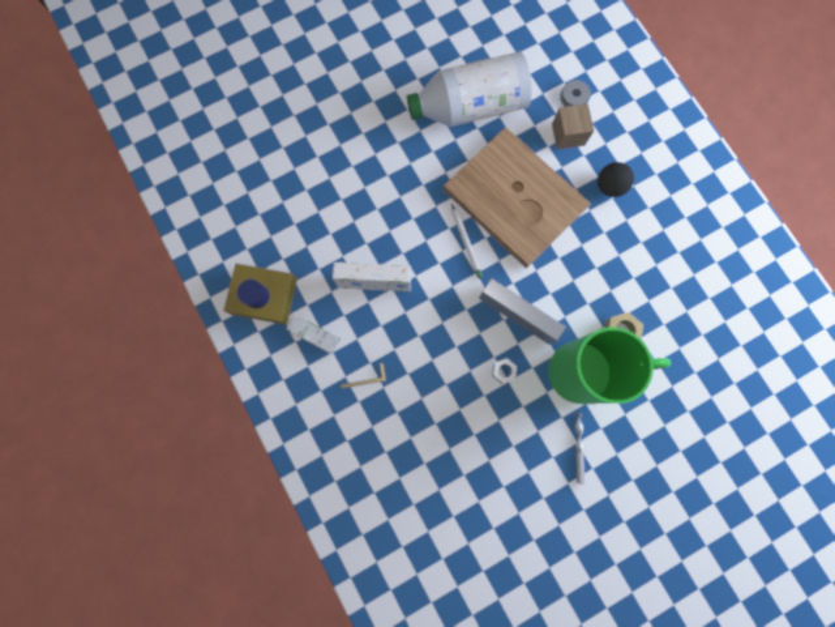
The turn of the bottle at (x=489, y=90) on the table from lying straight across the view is 15 degrees.
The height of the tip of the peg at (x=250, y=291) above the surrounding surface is 2.7cm.
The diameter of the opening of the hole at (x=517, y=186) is 1.5cm.
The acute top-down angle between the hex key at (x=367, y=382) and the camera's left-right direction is 10 degrees.
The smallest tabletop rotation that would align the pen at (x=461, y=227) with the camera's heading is 19 degrees.
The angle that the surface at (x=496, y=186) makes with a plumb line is 90 degrees.
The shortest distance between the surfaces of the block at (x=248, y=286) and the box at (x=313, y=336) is 0.6cm.
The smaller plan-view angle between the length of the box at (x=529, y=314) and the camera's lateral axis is 34 degrees.
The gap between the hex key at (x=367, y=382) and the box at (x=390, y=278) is 9.0cm.
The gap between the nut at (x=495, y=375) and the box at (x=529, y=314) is 4.4cm.
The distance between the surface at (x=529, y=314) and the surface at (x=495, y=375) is 8.2cm.
